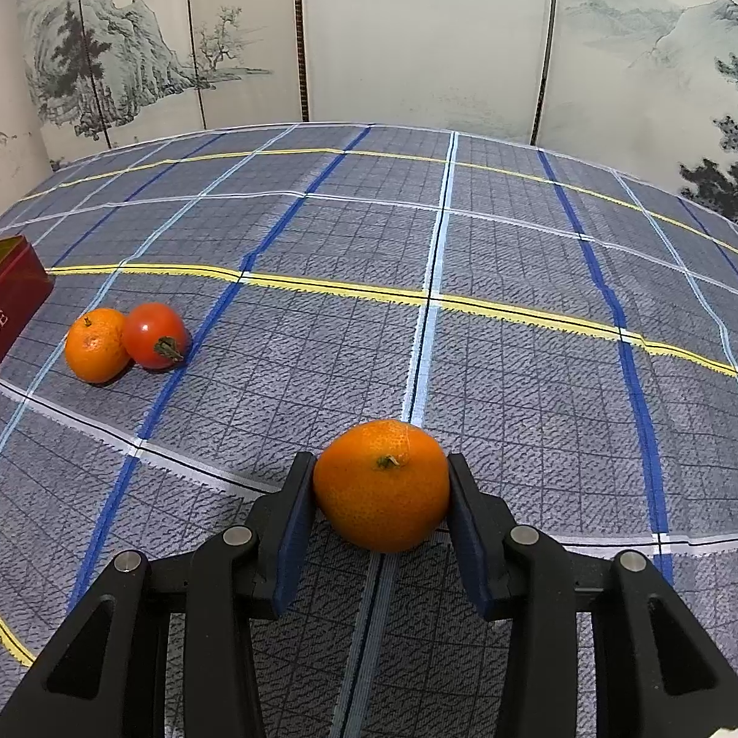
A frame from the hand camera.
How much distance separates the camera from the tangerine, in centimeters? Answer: 9.4
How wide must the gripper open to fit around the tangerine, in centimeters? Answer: 3.8
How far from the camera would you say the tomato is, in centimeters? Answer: 14.0
